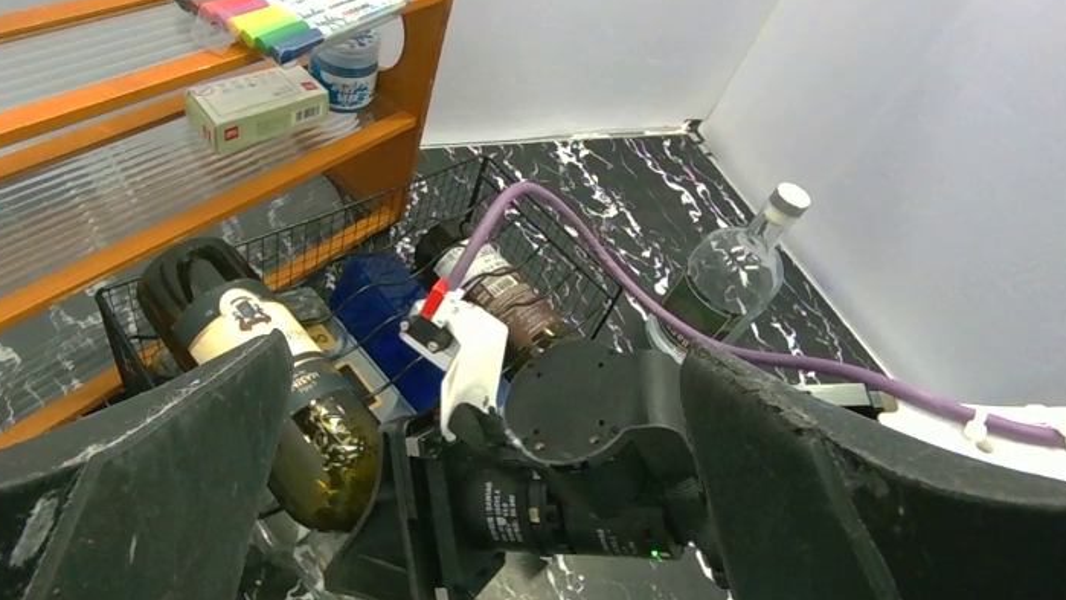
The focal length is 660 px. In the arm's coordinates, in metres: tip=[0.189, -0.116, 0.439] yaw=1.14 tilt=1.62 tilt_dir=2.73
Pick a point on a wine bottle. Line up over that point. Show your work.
Wine bottle: at (209, 306)
Going straight down, the gripper lands: below the image
Error right in the image: about -0.120 m
Error up in the image: about 0.182 m
Image right, in the arm's axes = (cos(yaw), sin(yaw)) = (cos(1.14), sin(1.14)) = (0.418, 0.909)
Image up, in the arm's axes = (-sin(yaw), cos(yaw)) = (-0.909, 0.418)
Move = error right * image right + error up * image up = -0.120 * (0.418, 0.909) + 0.182 * (-0.909, 0.418) = (-0.216, -0.033) m
Target = tip + move = (0.189, -0.116) + (-0.216, -0.033) = (-0.027, -0.149) m
Length of the move = sqrt((-0.216)^2 + (-0.033)^2) = 0.219 m
Already lined up (within 0.02 m)? 0.219 >= 0.02, so no
